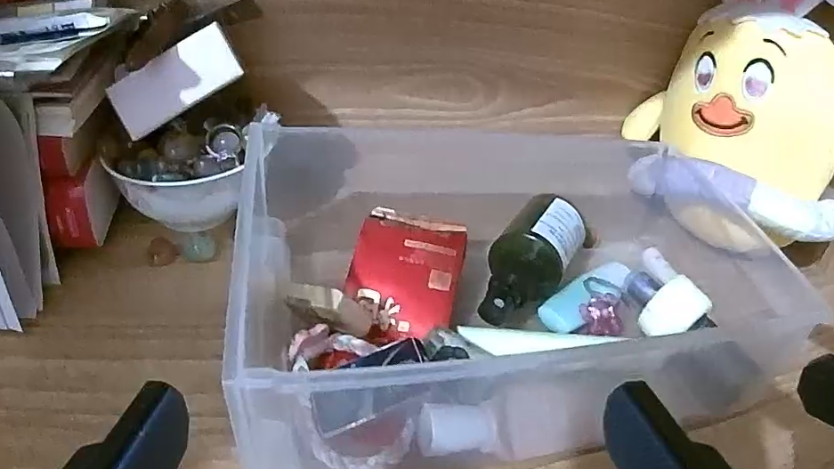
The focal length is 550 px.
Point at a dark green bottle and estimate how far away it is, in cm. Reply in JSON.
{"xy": [538, 246], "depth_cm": 27.2}
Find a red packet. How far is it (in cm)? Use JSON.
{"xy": [404, 270], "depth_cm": 27.2}
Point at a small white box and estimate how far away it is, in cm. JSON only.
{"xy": [186, 73], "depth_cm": 26.8}
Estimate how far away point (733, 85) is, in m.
0.302
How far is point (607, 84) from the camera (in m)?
0.406
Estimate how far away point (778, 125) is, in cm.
28.1
